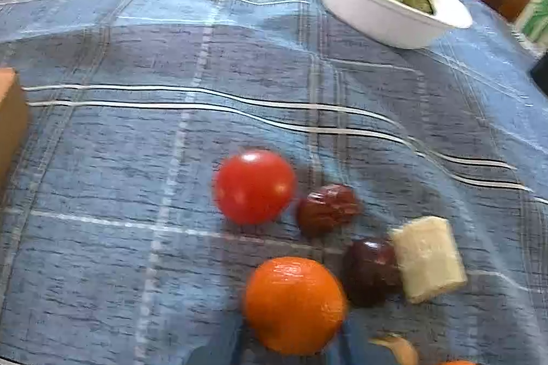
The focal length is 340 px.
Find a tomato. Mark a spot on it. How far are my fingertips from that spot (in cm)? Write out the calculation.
Where the fingertips would meet: pixel (289, 320), depth ≈ 13.1 cm
Tomato: pixel (254, 184), depth ≈ 13.0 cm
Ahead = object depth - fingertip depth = 13.0 - 13.1 = -0.1 cm
Right of the fingertips ≈ -1.4 cm
Down from the fingertips ≈ -5.4 cm
Distance = √(ahead² + right² + down²) = √((-0.1)² + (-1.4)² + (-5.4)²) = 5.6 cm
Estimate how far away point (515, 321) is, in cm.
14.7
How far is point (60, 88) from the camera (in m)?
0.155
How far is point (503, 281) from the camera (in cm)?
15.4
